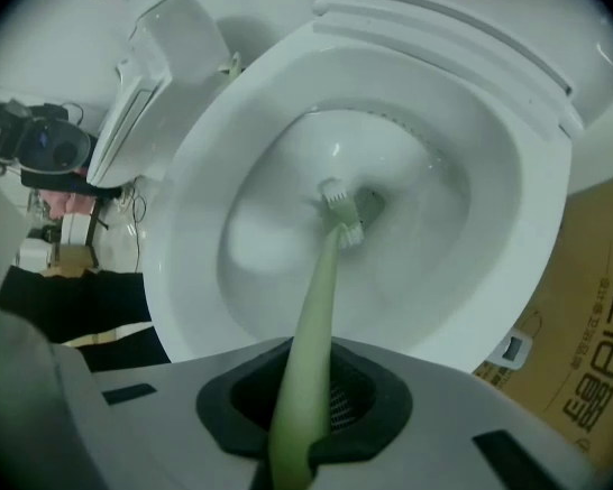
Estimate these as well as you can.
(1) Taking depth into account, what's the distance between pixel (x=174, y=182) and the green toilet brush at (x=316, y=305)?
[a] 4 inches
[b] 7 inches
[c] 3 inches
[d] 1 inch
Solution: b
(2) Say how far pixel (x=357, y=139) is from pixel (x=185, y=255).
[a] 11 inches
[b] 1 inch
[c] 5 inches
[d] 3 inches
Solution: a
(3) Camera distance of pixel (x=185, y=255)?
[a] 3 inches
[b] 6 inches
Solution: b
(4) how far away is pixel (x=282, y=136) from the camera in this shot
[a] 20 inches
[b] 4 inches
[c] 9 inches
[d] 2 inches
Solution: c
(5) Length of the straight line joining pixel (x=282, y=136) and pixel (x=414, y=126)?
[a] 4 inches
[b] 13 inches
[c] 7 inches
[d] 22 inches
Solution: c
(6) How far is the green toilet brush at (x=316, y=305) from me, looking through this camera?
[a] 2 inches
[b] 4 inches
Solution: b
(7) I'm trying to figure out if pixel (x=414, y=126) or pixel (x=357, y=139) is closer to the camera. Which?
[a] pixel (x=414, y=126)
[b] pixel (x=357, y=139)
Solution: a
